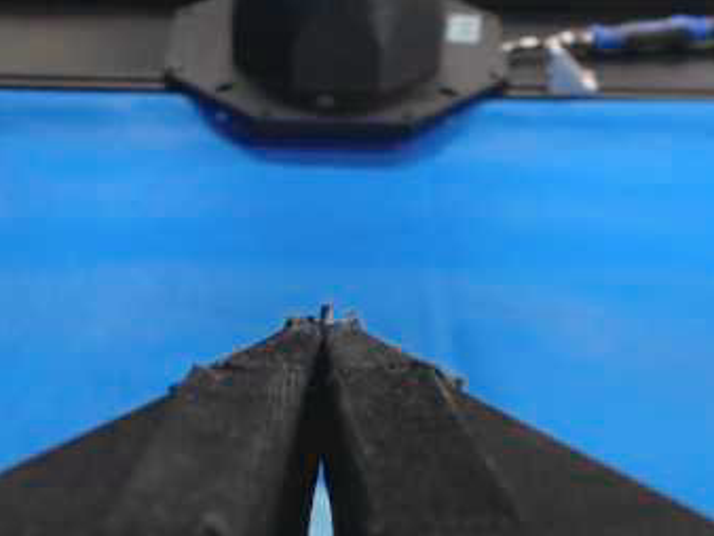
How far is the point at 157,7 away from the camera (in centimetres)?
78.2

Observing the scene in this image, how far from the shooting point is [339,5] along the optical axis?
0.63 metres

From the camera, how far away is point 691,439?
129 millimetres

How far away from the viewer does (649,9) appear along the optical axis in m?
0.81

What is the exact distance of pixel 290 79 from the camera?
658 mm

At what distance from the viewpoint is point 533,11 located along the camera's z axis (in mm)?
802
